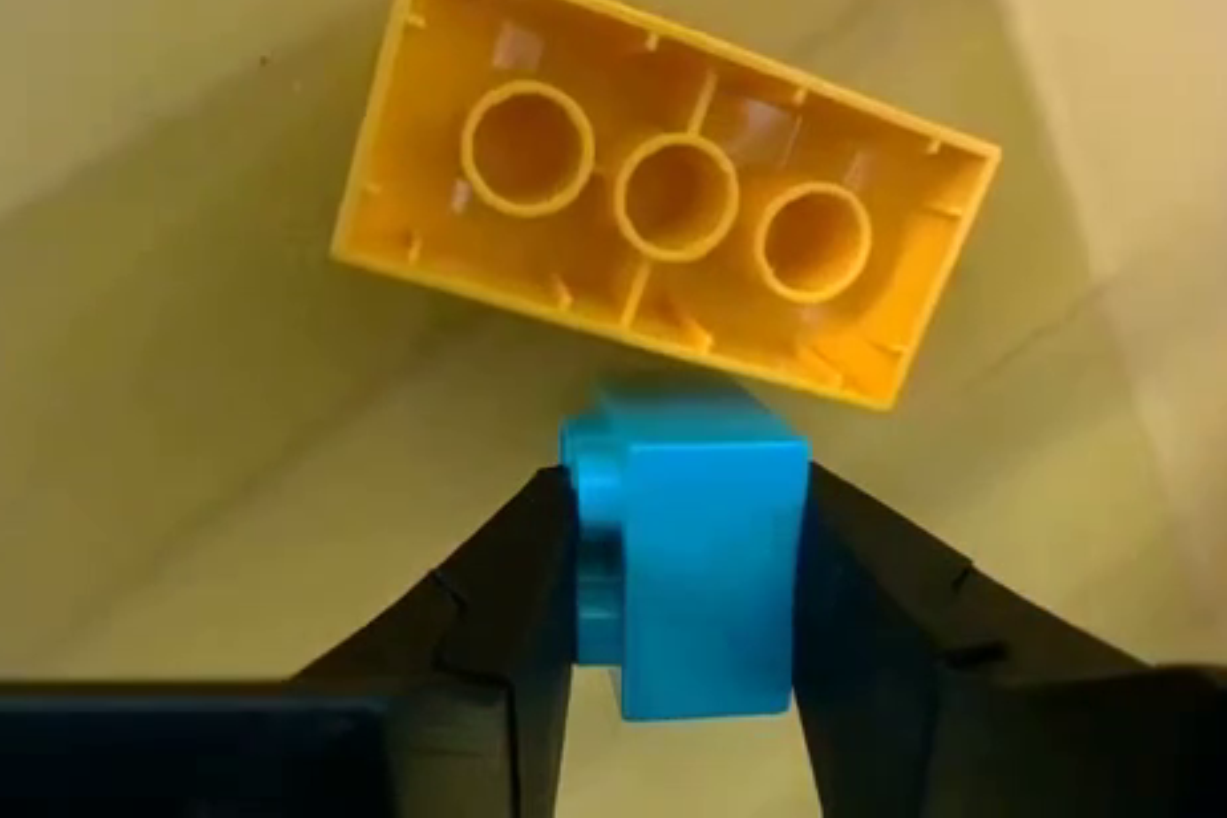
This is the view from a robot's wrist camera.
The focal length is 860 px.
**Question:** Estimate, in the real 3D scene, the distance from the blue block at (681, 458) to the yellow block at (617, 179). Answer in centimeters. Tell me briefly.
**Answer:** Looks like 2.9 centimeters.

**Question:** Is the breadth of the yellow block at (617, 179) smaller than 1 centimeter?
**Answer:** no

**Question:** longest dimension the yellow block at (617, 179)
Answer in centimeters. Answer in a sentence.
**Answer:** My estimate is 6.2 centimeters.

